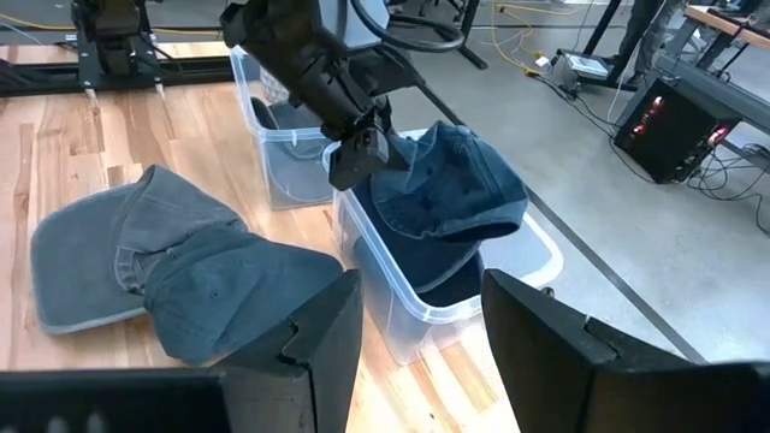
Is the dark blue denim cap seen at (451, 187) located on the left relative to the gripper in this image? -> Nope
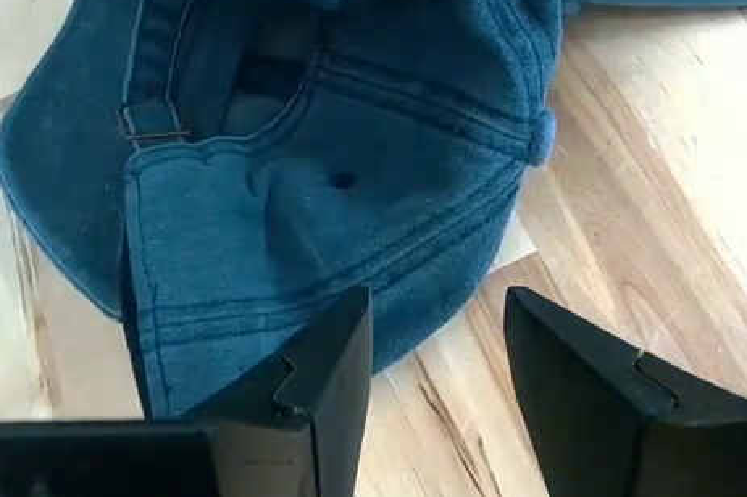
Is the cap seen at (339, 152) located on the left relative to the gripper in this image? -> Yep
